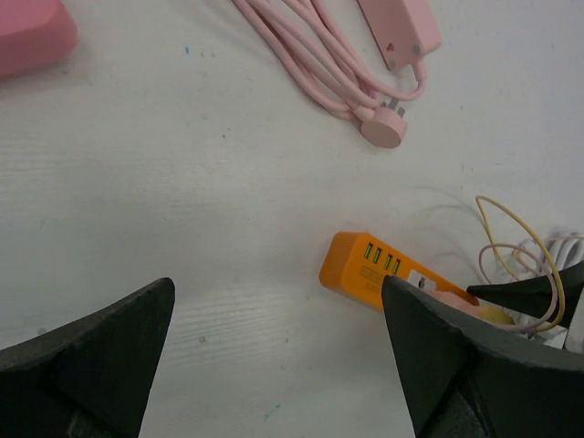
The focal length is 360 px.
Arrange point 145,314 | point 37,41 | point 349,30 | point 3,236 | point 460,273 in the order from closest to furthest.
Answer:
point 145,314, point 37,41, point 3,236, point 349,30, point 460,273

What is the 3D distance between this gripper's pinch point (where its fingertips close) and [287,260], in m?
0.128

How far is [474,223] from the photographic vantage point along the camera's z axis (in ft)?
1.243

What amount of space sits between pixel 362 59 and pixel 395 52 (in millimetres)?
29

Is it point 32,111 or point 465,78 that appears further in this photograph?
point 465,78

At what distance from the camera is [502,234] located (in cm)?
40.0

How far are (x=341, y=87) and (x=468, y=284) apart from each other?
241 millimetres

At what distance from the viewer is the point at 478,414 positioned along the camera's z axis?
0.245 feet

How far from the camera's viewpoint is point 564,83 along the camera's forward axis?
1.550 feet

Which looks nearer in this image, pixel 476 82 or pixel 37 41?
pixel 37 41

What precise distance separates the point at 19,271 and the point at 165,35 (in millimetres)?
173

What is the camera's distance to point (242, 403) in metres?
0.256

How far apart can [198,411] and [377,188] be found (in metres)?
0.225

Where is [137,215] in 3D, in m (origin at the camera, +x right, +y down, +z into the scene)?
(-0.103, -0.004, 0.228)

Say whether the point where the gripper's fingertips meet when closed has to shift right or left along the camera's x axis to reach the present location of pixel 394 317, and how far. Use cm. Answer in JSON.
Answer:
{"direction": "right", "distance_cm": 4.4}

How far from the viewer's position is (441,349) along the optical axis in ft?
0.302

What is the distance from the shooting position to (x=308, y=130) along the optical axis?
288 millimetres

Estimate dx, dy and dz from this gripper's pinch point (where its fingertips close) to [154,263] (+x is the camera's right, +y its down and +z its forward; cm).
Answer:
(-8.5, 0.3, 8.3)

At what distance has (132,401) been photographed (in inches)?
4.19

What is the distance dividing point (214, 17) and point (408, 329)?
24.9 centimetres

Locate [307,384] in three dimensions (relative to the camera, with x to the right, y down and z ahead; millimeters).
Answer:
(7, 129, 280)

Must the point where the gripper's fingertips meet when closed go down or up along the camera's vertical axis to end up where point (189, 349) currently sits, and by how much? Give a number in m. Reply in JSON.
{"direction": "down", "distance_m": 0.062}

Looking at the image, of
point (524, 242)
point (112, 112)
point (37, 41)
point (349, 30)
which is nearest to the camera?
point (37, 41)

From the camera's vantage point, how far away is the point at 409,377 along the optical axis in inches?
4.56

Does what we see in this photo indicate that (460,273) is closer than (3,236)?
No

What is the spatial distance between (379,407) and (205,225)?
221mm

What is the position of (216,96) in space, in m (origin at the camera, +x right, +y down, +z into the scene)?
(-0.058, -0.090, 0.254)
